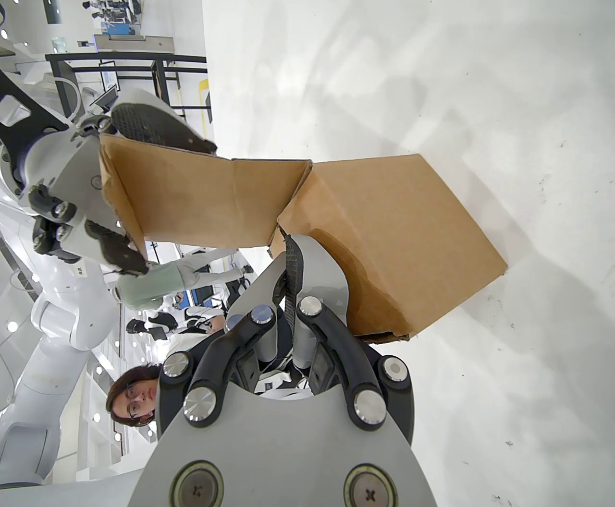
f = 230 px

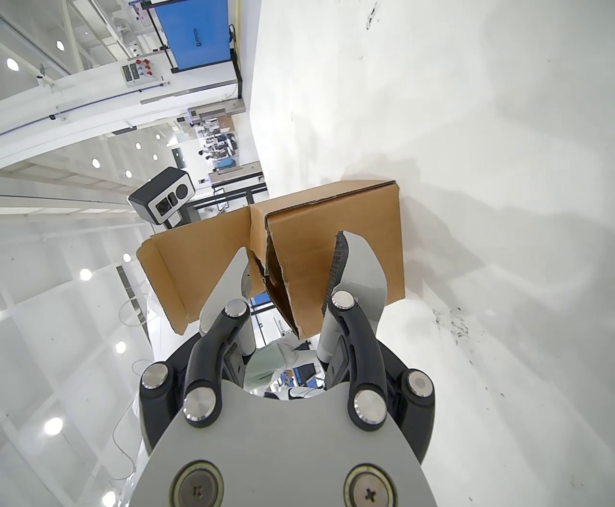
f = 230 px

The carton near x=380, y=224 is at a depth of 13 cm.
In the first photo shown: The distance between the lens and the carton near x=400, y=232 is 10 cm.
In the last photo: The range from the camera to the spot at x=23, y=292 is 326 cm.
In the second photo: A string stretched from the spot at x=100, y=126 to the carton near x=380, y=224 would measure 435 cm.
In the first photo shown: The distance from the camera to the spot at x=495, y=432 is 13 cm.
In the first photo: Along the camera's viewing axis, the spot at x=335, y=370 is 7 cm out.
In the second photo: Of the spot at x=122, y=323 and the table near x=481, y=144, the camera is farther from the spot at x=122, y=323.
